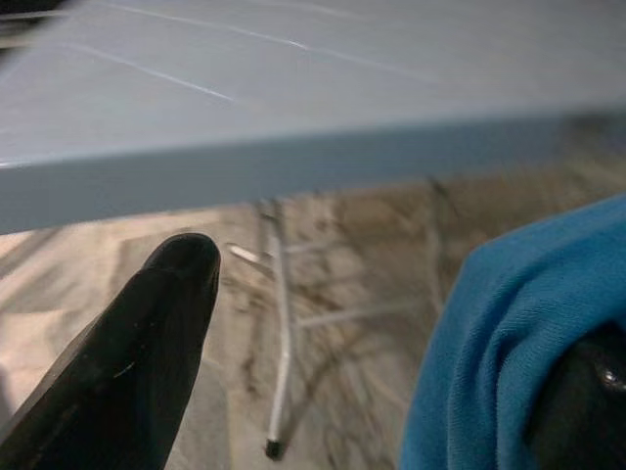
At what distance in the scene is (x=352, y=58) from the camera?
323 mm

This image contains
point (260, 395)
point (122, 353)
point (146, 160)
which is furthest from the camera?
point (260, 395)

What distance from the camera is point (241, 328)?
101.6cm

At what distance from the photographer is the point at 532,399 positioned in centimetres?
7.2

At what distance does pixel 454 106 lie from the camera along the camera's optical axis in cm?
25.7

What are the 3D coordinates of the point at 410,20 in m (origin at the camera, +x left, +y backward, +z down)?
(-0.095, -0.413, -0.220)

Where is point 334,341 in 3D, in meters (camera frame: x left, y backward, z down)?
(-0.039, -0.987, 0.267)

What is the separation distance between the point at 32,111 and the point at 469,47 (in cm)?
33.6

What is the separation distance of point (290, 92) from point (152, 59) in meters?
0.138

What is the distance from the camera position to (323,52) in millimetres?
336

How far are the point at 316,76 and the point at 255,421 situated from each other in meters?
0.769

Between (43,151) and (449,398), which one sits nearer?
(449,398)

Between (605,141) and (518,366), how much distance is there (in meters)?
0.255

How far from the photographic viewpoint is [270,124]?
236mm

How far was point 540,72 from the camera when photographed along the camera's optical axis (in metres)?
0.300

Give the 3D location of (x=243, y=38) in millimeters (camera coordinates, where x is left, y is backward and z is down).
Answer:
(70, -367, -179)

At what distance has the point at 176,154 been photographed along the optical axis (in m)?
0.210

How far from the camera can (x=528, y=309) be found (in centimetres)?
7.4

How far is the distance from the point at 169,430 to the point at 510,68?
33.6cm

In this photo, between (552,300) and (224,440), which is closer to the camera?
(552,300)

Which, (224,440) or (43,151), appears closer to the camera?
(43,151)

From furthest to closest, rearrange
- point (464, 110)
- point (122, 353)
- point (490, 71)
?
point (490, 71) > point (464, 110) > point (122, 353)

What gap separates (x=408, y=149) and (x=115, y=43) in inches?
11.63
